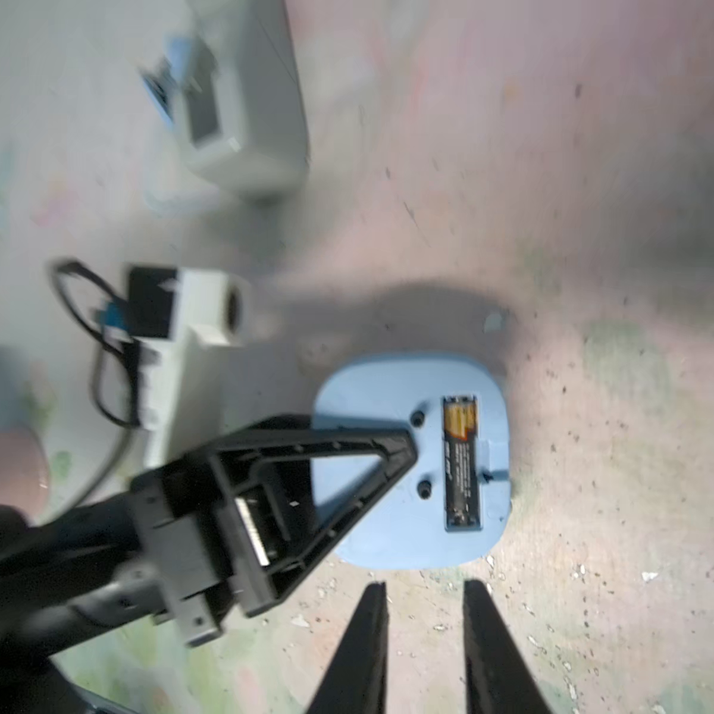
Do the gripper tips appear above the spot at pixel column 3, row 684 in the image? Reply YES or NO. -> YES
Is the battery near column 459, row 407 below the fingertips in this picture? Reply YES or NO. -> NO
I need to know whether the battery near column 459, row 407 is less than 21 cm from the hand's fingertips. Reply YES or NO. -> YES
